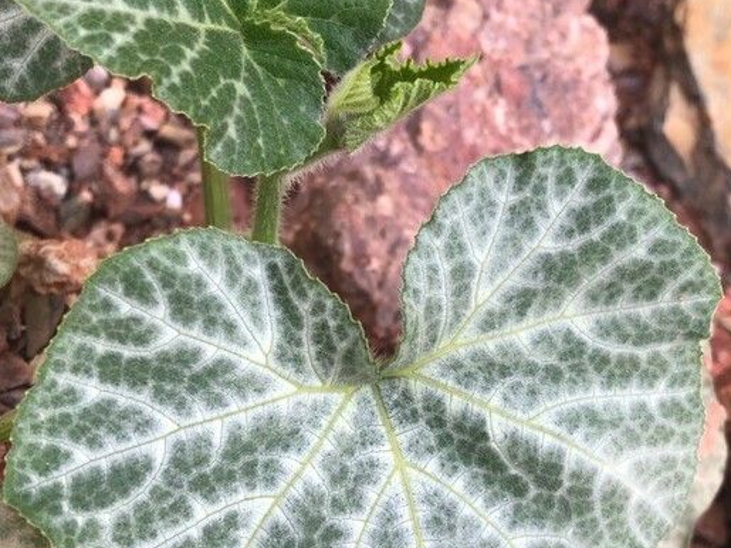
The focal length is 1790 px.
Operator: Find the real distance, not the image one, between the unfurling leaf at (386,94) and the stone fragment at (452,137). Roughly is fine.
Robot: 152 millimeters
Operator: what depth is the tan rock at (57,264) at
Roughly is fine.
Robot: 546 millimeters
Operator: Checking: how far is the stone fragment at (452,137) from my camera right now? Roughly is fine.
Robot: 603 millimeters
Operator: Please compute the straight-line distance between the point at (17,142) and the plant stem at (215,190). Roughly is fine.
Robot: 109 millimeters
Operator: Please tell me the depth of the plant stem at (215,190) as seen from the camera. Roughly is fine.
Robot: 520 millimeters
